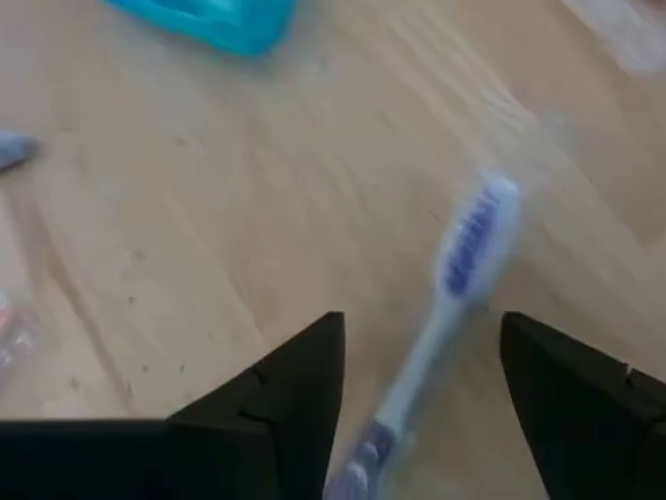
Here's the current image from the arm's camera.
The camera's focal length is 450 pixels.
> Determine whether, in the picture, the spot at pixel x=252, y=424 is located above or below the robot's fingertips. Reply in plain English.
The spot at pixel x=252, y=424 appears below the robot's fingertips in the picture.
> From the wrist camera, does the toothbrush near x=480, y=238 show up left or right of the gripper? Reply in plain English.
Aligning the TCP with the toothbrush near x=480, y=238 requires a shift to the right.
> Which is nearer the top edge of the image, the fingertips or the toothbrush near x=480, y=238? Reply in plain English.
The toothbrush near x=480, y=238 is nearer the top of the image than the fingertips.
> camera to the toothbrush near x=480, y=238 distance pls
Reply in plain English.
The camera sees the toothbrush near x=480, y=238 at a depth of 0.11 metres.
